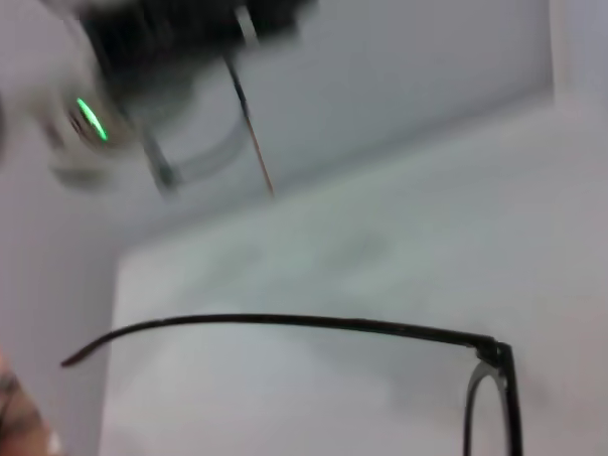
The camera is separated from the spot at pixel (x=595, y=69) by 0.72 m.
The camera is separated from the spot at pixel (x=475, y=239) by 0.60 m.
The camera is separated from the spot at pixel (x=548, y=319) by 0.48 m.
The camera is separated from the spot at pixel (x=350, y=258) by 0.62 m.
